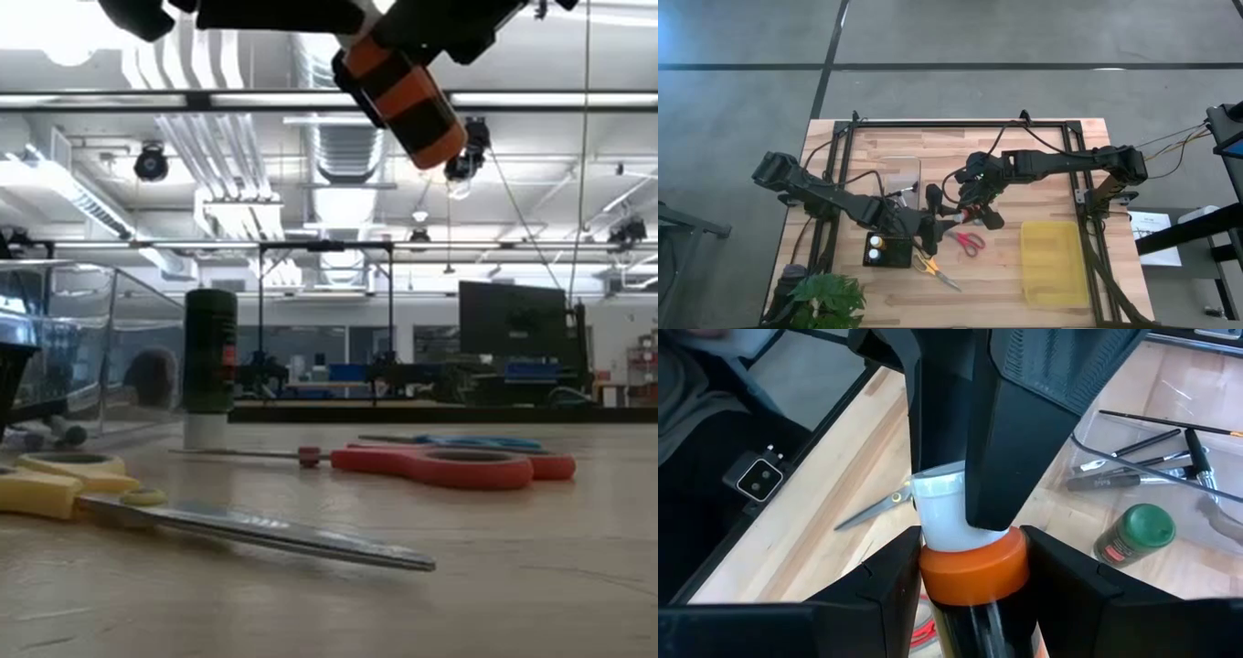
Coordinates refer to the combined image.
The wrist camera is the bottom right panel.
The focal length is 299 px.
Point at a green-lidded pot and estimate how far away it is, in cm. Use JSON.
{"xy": [1139, 535], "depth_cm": 20.3}
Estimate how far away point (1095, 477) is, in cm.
32.6
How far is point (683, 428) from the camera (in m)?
0.653
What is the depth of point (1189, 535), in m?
0.289
